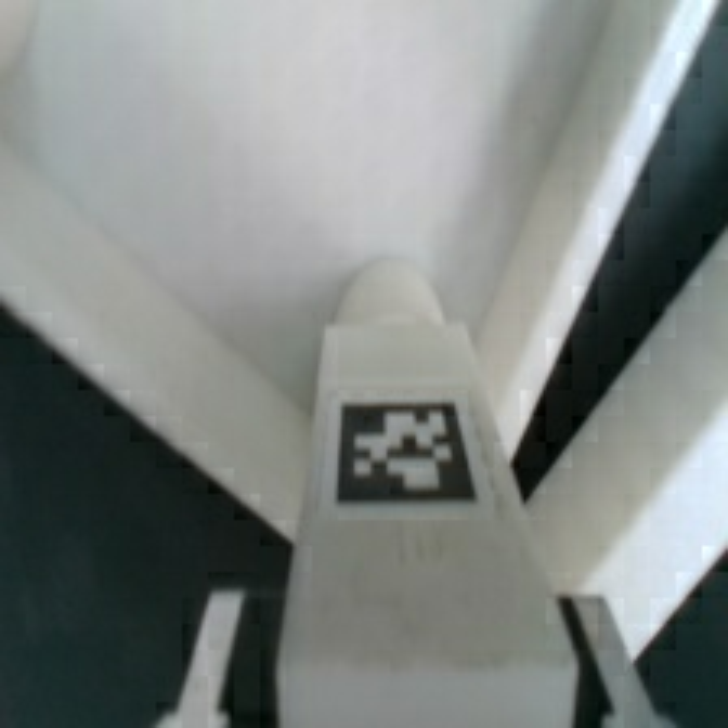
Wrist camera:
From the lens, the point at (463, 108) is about 12.8 centimetres away.
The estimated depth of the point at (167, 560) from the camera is 15.7 centimetres.
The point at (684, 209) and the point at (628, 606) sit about 6.0 centimetres from each other.
